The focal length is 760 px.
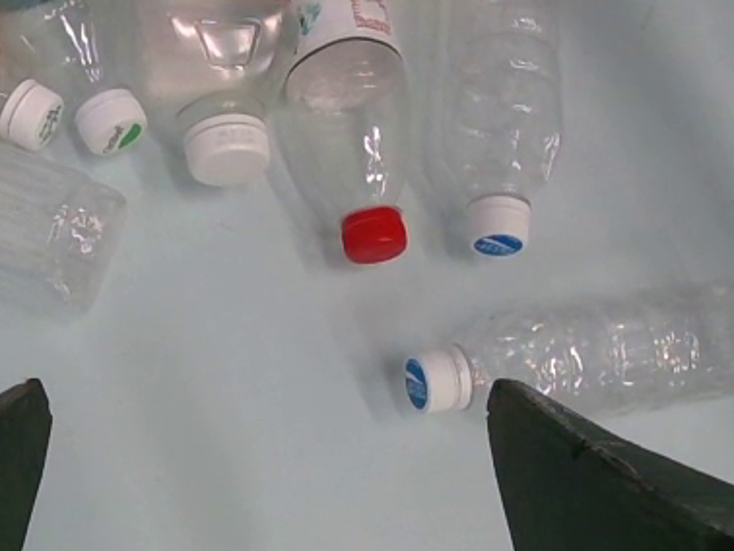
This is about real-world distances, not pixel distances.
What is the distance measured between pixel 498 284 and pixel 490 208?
0.053m

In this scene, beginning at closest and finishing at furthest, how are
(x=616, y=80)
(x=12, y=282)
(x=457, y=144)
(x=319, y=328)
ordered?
1. (x=12, y=282)
2. (x=319, y=328)
3. (x=457, y=144)
4. (x=616, y=80)

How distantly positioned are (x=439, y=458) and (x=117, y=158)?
0.740 feet

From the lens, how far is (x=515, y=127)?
414 mm

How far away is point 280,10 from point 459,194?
0.137 m

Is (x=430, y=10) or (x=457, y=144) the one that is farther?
(x=430, y=10)

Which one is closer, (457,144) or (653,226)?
(457,144)

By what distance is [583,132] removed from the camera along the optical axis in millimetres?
496

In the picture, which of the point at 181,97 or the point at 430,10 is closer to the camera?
the point at 181,97

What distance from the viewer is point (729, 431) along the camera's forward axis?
1.492 feet

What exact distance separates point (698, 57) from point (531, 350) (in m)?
0.296

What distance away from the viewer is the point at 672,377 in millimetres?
401

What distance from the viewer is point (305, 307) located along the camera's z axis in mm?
391

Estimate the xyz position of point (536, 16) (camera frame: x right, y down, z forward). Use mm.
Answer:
(93, -144, 443)

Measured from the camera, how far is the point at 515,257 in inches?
17.55

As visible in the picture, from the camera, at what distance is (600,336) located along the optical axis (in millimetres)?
394

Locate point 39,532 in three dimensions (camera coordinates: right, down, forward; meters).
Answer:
(-0.143, 0.112, 0.311)

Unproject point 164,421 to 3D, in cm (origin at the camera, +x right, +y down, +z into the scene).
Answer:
(-9.6, 6.9, 34.6)

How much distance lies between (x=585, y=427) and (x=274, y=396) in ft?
0.872

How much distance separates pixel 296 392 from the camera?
1.225 feet

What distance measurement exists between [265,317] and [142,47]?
142 mm

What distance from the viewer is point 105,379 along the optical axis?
34.3 cm

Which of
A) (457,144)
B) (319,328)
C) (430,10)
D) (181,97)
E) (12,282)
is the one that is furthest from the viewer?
(430,10)
